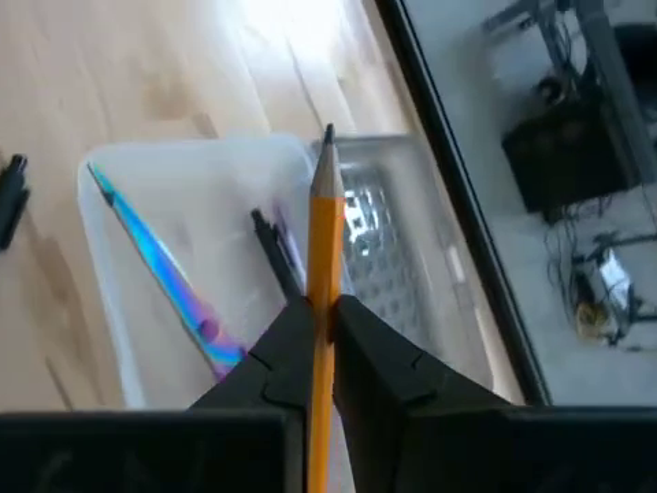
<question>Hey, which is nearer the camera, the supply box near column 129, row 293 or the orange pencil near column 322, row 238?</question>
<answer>orange pencil</answer>
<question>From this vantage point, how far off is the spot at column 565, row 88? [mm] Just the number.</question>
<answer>2842</answer>
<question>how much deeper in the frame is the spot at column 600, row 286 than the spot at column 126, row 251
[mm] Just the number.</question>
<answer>2658</answer>
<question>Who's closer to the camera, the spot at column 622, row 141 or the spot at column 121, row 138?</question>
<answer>spot at column 121, row 138</answer>
